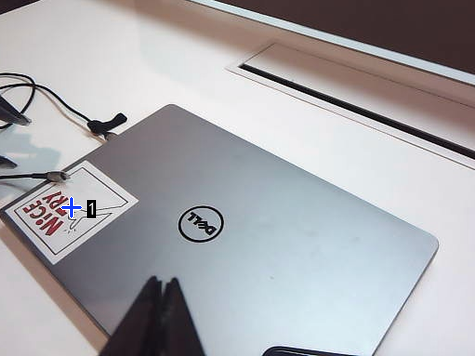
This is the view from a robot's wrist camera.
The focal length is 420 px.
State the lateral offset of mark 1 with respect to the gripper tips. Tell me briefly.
Probably 122 millimeters left.
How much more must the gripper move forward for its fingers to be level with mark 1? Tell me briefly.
Approx. 237 millimeters.
